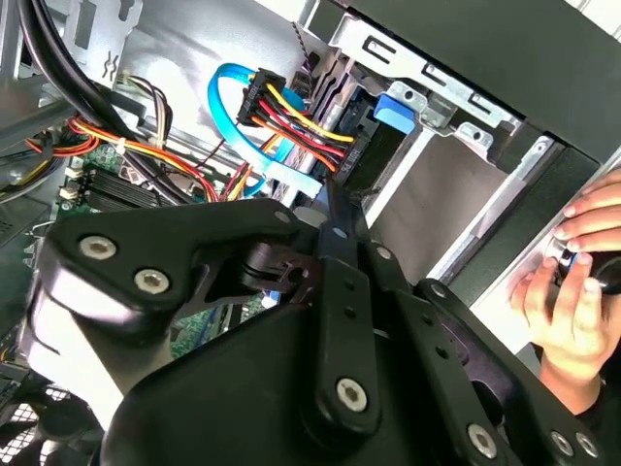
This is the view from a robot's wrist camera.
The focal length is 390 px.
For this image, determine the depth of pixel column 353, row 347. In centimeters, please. 7.4cm
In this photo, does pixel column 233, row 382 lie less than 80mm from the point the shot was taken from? yep
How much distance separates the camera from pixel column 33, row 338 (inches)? 3.0in
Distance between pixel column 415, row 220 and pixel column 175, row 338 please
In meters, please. 0.287m
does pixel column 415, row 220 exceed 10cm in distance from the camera yep
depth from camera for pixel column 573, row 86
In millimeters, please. 141mm
